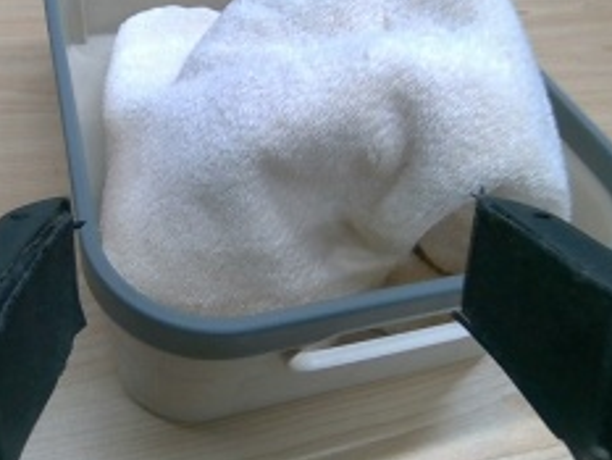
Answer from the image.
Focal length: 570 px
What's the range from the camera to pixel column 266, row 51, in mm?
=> The depth is 197 mm.
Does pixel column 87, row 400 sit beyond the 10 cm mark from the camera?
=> yes
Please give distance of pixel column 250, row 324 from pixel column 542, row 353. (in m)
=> Estimated: 0.072 m.
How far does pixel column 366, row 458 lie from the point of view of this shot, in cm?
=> About 22.4 cm.
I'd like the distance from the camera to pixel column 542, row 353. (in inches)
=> It's 3.5 in away.
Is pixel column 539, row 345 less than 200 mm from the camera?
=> yes
